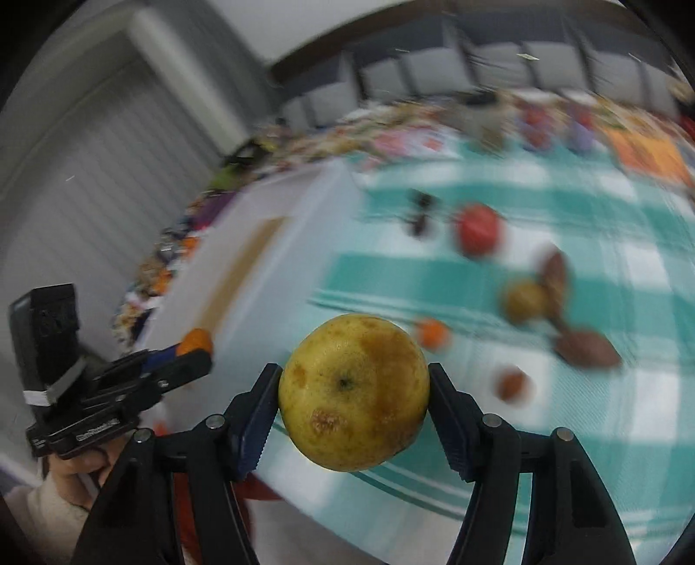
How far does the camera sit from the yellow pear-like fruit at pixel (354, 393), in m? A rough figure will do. 0.08 metres
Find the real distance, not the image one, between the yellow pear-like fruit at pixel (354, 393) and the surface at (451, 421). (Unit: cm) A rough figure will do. 3 centimetres
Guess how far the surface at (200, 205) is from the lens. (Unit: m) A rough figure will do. 1.33 metres
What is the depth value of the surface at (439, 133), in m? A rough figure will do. 0.50 metres
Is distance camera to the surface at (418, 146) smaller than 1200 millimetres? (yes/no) yes
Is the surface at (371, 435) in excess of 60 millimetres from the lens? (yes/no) yes
